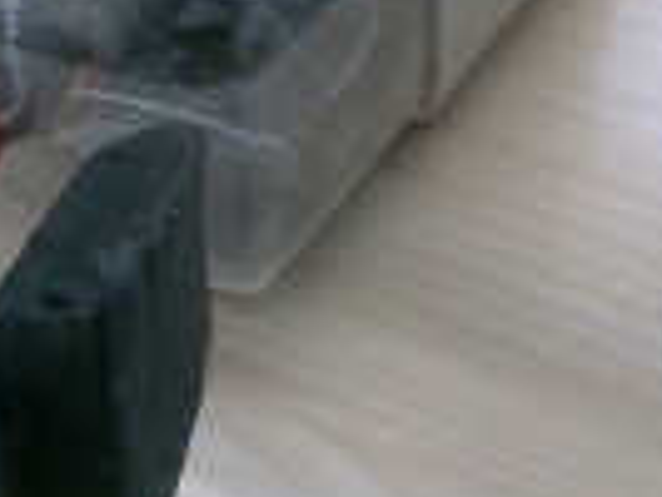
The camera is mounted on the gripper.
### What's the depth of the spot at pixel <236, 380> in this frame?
Estimated at 24.5 cm.

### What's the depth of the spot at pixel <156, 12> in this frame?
Estimated at 25.1 cm.

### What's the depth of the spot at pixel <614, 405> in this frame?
Estimated at 23.7 cm.

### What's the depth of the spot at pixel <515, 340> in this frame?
Estimated at 24.8 cm.

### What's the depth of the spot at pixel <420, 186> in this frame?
Estimated at 27.9 cm.

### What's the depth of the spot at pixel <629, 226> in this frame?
Estimated at 26.8 cm.

